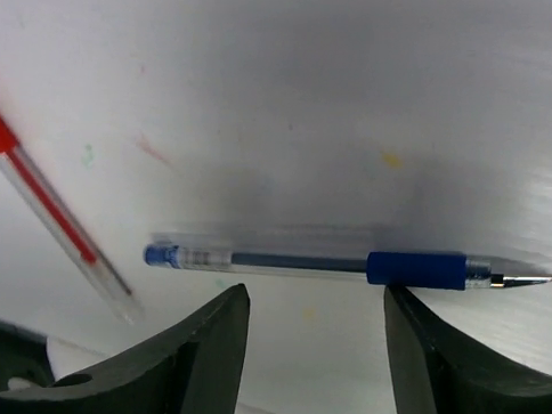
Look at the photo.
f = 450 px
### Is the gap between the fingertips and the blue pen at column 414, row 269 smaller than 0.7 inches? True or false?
false

